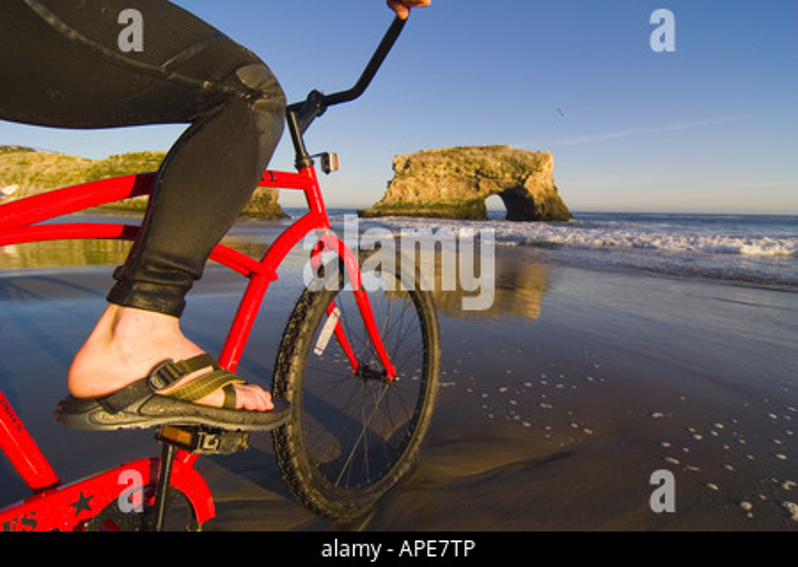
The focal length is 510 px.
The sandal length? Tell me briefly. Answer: Roughly 27.5 centimetres.
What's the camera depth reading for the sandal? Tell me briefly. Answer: About 61.2 centimetres from the camera.
